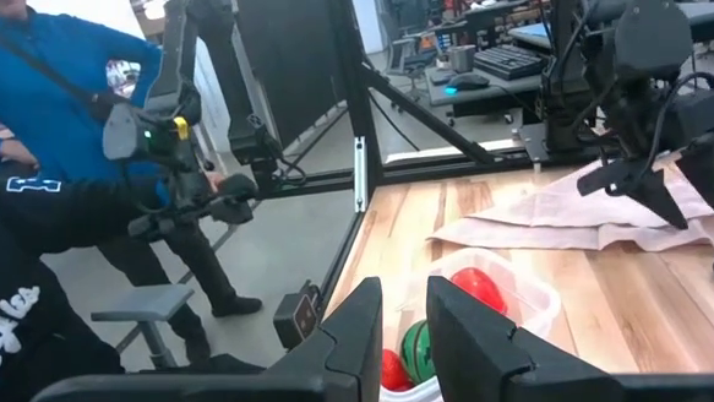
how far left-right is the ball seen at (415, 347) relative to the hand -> Right by 3.3 cm.
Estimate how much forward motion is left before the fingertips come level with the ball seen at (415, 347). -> 19.3 cm.
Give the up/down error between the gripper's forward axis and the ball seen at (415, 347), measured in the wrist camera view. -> Down by 16.8 cm.
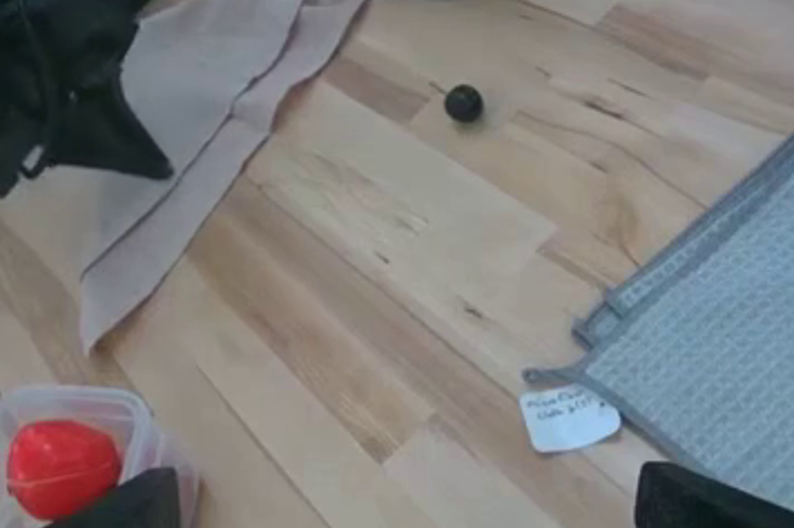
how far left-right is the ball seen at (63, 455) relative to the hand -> Left by 16.9 cm.
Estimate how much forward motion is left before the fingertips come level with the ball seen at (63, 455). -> 27.3 cm.
